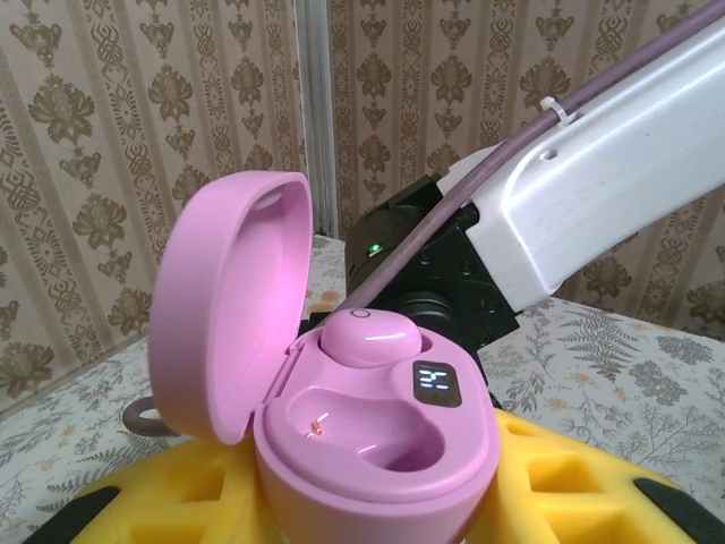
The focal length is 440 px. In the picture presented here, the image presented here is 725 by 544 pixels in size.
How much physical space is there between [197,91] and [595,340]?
2.130 feet

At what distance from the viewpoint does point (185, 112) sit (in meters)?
0.620

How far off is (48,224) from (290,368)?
1.825 feet

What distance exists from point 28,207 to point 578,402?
0.650 metres

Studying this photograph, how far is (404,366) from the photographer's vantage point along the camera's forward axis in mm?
84

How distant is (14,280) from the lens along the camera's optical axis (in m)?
0.493

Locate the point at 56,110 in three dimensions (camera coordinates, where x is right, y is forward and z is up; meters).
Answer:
(-0.346, 0.487, 0.181)

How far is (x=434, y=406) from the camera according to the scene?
0.072 m

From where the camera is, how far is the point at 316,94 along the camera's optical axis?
0.805 meters

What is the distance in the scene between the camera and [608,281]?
0.682 meters

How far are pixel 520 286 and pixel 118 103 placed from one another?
0.560 meters

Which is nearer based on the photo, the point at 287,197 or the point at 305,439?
the point at 305,439

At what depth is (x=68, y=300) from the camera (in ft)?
1.798

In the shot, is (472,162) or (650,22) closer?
(472,162)

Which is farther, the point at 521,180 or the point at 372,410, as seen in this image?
the point at 521,180

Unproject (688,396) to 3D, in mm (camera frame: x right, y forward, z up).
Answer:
(362, 492, -139)

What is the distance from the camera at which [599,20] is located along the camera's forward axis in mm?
554

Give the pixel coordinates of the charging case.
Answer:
[374,460]
